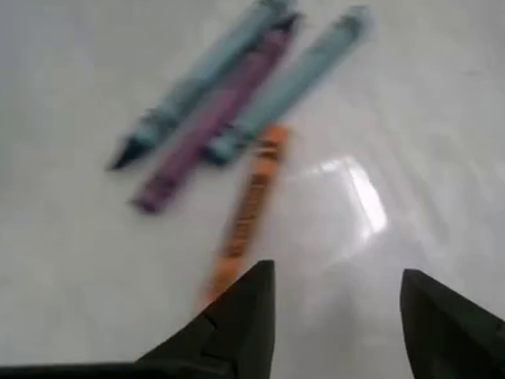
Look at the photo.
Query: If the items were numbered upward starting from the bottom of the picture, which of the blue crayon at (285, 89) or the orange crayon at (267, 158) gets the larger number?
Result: The blue crayon
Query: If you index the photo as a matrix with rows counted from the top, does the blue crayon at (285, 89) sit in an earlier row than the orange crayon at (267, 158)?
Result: Yes
